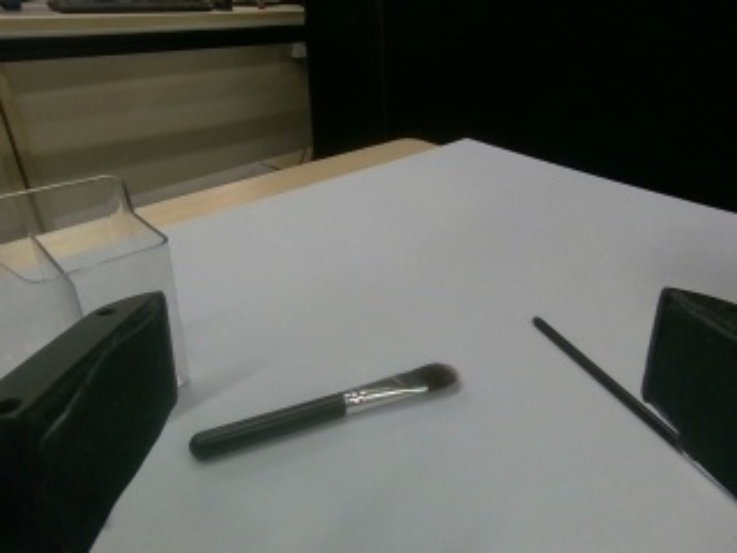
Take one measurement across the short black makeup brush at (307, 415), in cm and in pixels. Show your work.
Actual size: about 14.0 cm
Edge pixels: (189, 450), (455, 372)
Size in pixels = sqrt((455 - 189)^2 + (450 - 372)^2) = 277 px
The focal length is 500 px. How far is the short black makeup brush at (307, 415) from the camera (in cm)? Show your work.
Depth = focal length * actual size / size in pixels = 500 * 14.0 / 277 = 25.3 cm
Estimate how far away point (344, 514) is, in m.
0.207
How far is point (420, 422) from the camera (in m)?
0.252
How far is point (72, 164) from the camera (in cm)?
136.0
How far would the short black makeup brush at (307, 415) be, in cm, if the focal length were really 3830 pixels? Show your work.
Depth = focal length * actual size / size in pixels = 3830 * 14.0 / 277 = 193.6 cm
